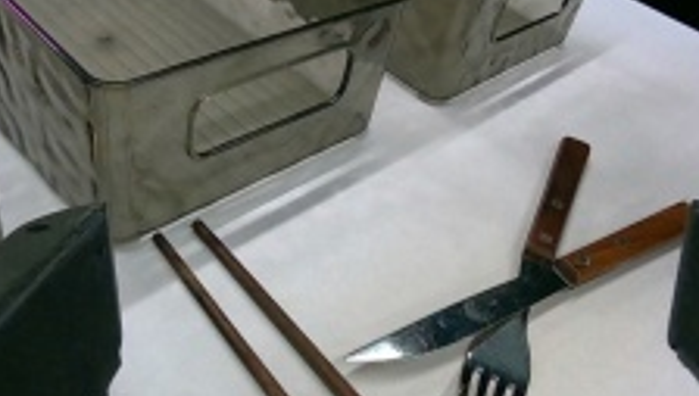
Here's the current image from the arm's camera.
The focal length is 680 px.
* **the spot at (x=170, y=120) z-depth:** 233 mm
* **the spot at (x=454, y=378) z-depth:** 246 mm
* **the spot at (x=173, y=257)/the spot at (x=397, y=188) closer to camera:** the spot at (x=173, y=257)
